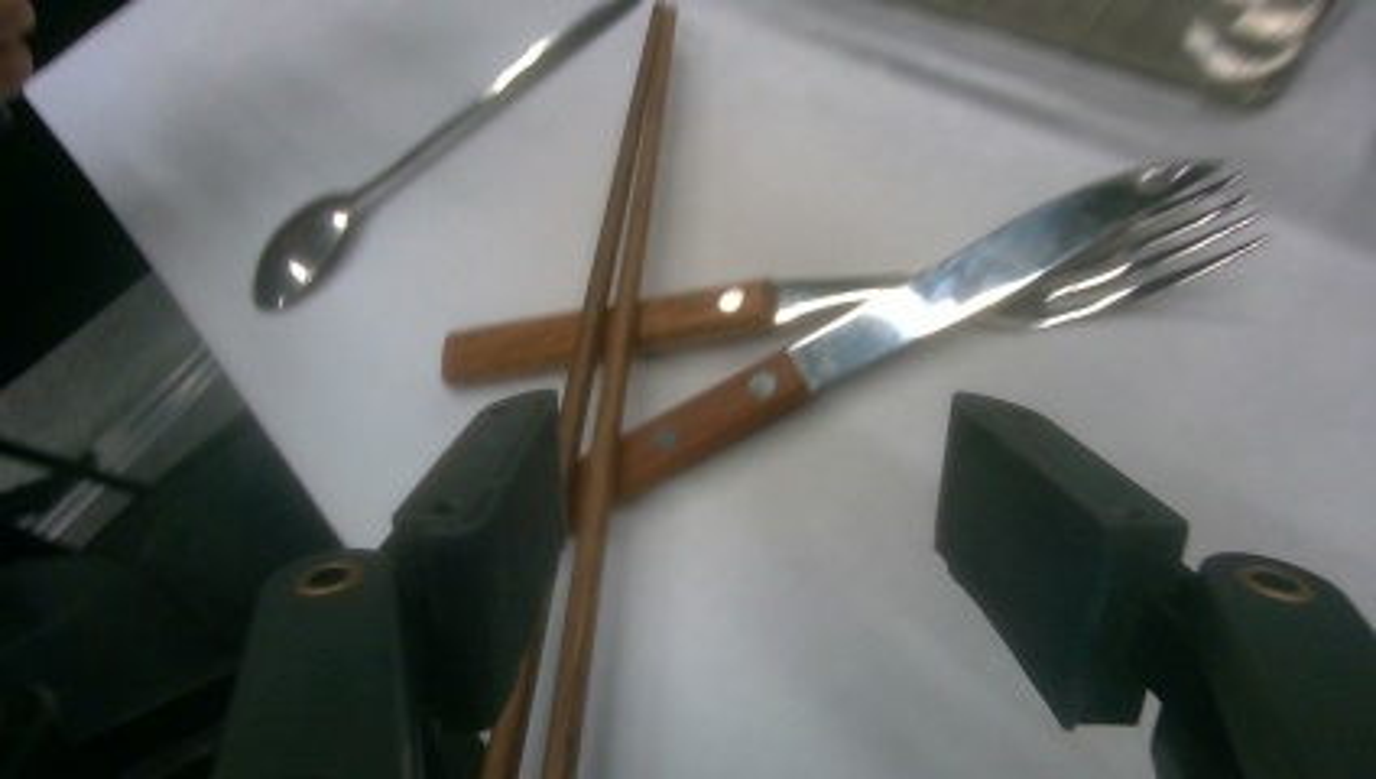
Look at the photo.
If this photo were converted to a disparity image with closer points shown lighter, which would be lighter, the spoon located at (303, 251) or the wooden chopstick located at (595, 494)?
The wooden chopstick

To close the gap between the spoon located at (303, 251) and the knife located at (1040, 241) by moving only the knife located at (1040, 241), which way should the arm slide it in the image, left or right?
Left

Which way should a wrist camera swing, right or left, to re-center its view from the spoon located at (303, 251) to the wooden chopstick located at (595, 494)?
Right

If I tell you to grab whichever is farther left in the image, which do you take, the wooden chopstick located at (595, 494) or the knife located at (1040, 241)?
The wooden chopstick

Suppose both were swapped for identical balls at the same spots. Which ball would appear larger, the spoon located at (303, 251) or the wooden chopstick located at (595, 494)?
The wooden chopstick

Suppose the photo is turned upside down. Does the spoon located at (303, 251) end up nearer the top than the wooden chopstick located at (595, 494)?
No

